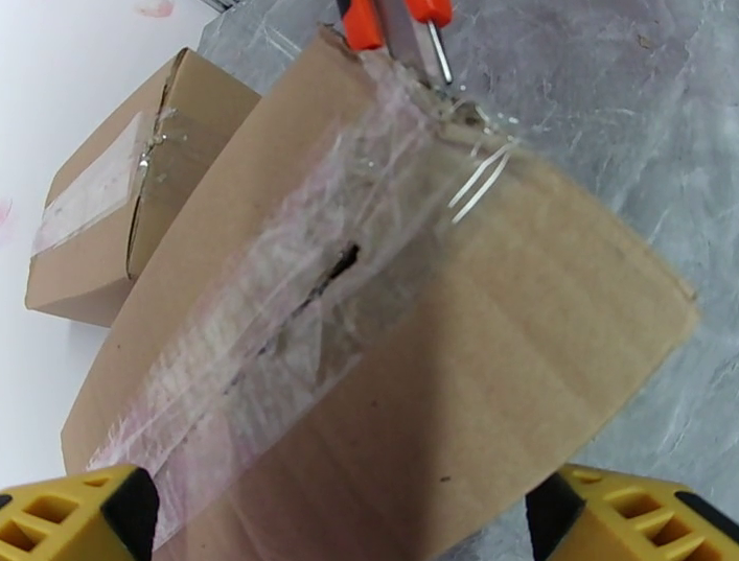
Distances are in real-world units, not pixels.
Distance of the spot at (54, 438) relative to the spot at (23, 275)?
approximately 18.6 cm

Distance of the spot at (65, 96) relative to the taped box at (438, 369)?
approximately 55.9 cm

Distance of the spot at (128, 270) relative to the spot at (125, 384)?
approximately 4.7 cm

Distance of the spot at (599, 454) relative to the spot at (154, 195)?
approximately 24.8 cm

